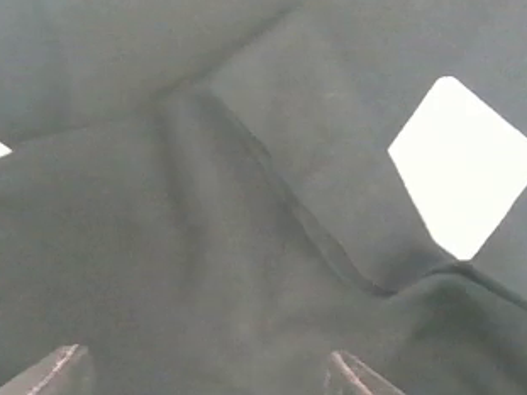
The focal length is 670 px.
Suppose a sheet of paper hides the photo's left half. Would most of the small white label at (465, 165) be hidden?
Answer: No
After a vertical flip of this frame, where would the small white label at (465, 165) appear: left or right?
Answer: Right
